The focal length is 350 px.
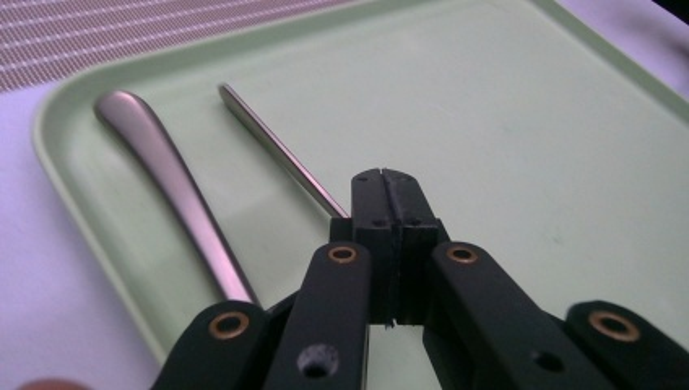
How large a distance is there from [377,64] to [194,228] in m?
0.14

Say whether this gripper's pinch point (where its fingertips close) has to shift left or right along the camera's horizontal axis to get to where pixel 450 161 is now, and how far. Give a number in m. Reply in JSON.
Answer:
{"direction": "right", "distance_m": 0.046}

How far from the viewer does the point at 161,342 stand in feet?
0.35

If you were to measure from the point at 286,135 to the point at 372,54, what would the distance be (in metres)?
0.09

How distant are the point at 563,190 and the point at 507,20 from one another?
16.7 centimetres

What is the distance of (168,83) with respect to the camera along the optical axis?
16.0 cm

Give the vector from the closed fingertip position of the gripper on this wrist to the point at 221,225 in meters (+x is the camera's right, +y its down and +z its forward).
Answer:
(-0.056, 0.009, 0.022)

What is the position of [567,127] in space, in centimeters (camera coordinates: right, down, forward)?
(14.9, -4.5, 23.4)

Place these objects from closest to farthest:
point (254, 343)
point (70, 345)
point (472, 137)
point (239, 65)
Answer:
point (254, 343), point (70, 345), point (239, 65), point (472, 137)

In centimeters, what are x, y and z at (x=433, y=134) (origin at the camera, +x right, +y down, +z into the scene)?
(4.8, -3.3, 19.3)

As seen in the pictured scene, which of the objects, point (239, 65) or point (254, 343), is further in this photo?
point (239, 65)

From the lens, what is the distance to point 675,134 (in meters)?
0.26

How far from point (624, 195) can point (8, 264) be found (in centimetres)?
29.7

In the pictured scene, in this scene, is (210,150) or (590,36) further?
(590,36)

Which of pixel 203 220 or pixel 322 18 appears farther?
pixel 322 18

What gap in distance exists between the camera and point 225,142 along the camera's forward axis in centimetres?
15.3

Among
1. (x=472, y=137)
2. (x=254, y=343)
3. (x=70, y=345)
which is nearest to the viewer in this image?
(x=254, y=343)

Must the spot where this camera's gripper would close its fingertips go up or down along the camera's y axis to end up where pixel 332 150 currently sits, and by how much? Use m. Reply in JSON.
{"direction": "up", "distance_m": 0.023}

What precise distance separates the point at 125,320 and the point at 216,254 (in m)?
0.03

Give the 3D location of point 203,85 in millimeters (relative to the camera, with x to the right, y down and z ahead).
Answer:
(-66, -52, 166)

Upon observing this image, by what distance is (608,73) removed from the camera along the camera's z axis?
28.8cm

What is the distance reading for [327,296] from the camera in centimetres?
6.3

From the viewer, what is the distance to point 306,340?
53mm

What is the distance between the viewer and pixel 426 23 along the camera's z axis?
249mm

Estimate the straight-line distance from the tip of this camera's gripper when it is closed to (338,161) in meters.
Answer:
0.06

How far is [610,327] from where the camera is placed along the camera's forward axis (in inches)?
2.24
